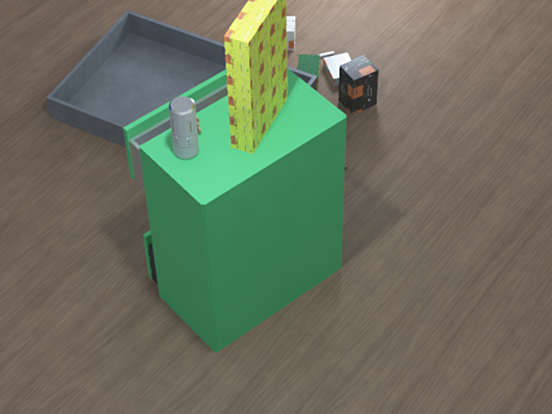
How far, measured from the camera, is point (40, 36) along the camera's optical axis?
365.2cm

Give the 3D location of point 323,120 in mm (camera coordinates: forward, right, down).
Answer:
(2689, 101, -182)

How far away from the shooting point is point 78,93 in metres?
3.490

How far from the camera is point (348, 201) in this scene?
3.219m

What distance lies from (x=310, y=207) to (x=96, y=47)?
998 millimetres

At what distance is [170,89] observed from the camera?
137.59 inches

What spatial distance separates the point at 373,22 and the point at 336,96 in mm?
322

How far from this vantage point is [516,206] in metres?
3.198

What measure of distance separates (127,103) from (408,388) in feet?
3.779

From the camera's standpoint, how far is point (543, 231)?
3.143 metres

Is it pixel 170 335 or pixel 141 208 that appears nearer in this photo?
pixel 170 335

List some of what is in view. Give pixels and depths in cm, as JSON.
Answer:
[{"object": "box", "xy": [358, 84], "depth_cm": 334.8}]

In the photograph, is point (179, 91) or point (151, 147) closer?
point (151, 147)

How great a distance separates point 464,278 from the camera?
3051mm

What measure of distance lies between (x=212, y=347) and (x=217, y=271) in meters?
0.271

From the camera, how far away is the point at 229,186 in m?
2.569

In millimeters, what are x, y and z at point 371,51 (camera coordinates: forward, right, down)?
(3588, 267, -437)

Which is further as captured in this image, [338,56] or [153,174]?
[338,56]
